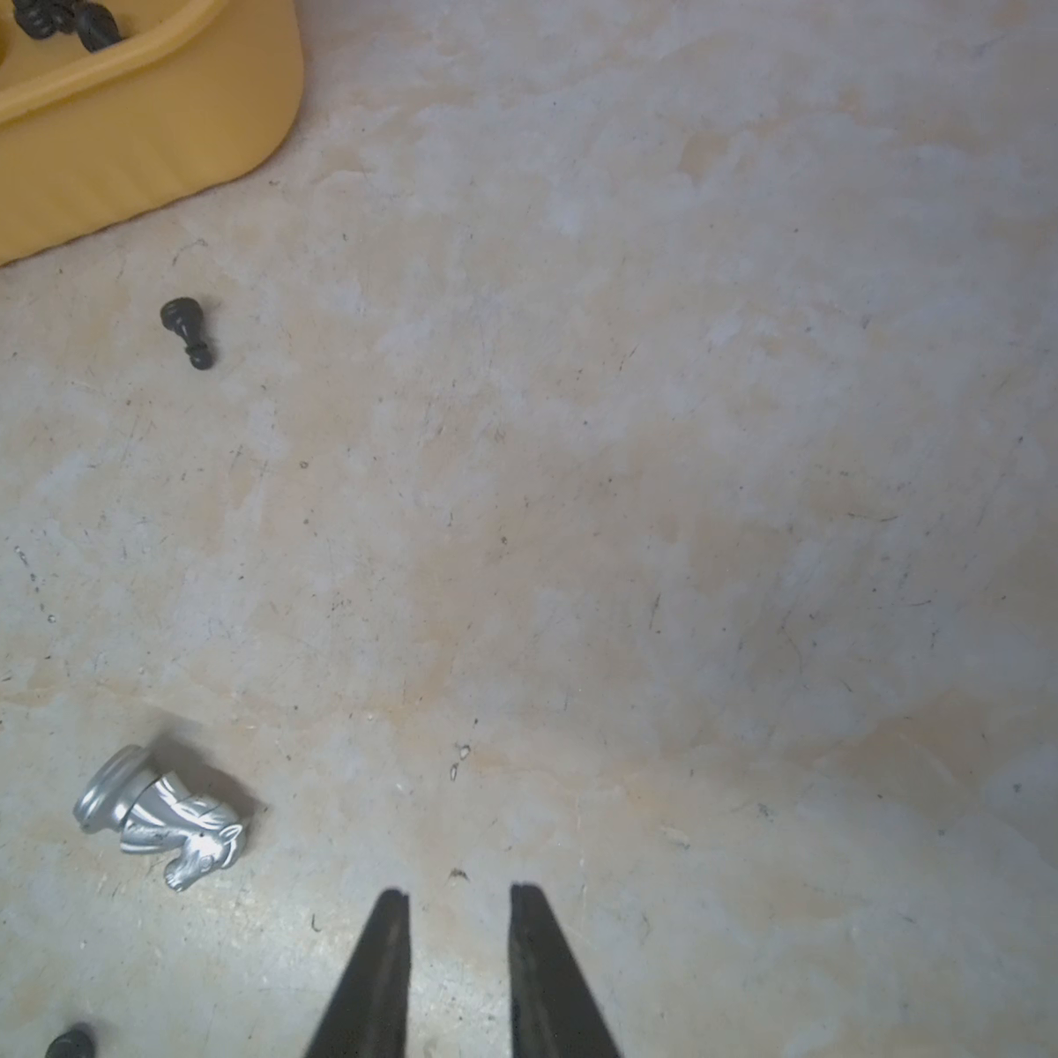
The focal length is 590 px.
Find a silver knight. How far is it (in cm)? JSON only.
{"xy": [166, 822], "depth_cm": 19.4}
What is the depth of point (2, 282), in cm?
25.5
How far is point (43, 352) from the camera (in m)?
0.247
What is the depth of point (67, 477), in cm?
23.7
